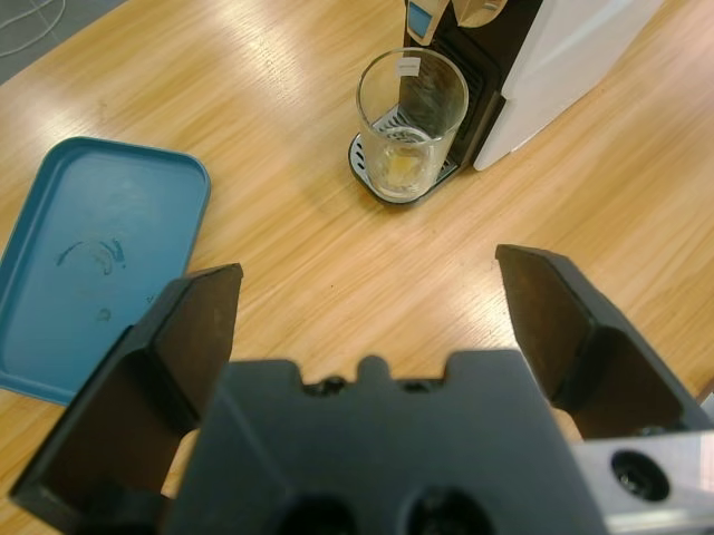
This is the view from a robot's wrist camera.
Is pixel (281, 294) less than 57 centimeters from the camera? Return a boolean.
true
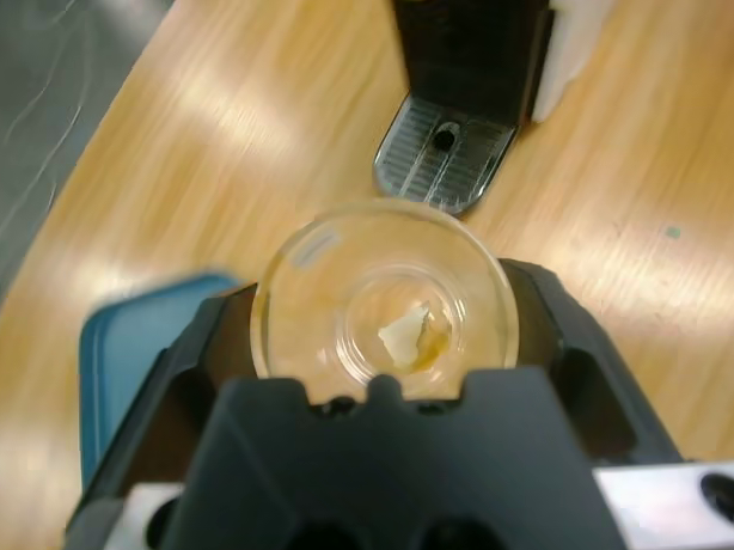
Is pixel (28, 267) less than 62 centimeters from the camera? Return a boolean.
true
